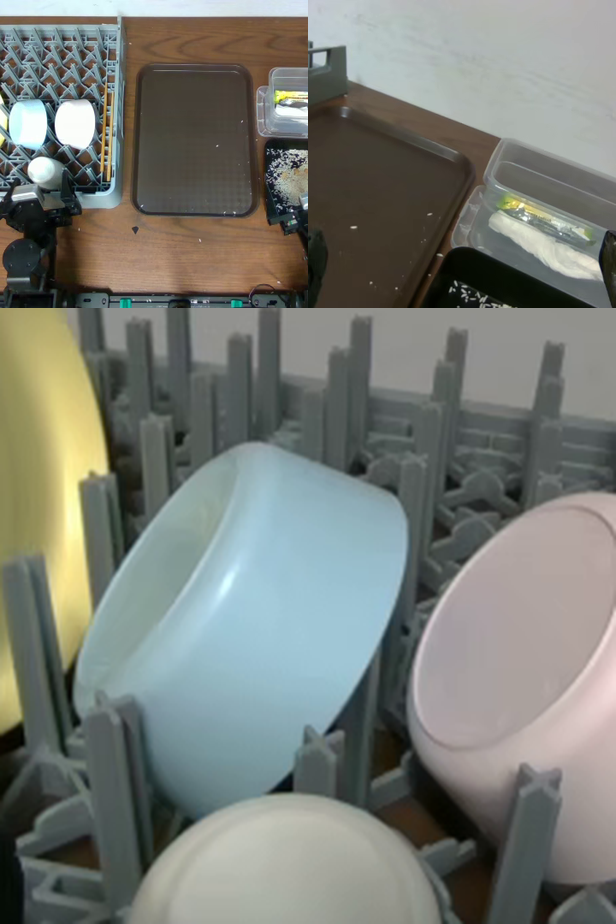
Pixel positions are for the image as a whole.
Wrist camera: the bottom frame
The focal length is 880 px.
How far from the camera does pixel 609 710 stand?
20.7cm

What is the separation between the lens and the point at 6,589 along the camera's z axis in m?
0.274

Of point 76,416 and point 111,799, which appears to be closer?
point 111,799

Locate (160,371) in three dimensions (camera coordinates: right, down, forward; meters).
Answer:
(-0.087, -0.148, 0.532)

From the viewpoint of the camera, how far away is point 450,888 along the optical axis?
0.279 meters

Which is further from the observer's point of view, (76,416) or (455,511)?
(455,511)

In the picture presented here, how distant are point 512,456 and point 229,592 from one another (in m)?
0.321

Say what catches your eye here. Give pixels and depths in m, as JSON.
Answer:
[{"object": "cup", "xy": [284, 922], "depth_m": 0.159}]

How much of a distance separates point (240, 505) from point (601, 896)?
0.156 meters

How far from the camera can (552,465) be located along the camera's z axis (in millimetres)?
485

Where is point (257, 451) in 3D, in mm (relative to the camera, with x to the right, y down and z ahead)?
(-14, -48, 257)

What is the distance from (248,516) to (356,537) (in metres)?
0.031

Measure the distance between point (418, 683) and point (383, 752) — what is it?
0.062 m

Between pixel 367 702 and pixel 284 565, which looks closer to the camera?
pixel 284 565

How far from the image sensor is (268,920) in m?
0.160

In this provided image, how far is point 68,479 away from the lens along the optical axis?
34.6 cm

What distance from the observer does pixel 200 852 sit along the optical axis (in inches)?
6.65

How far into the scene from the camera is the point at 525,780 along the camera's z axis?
20.5cm
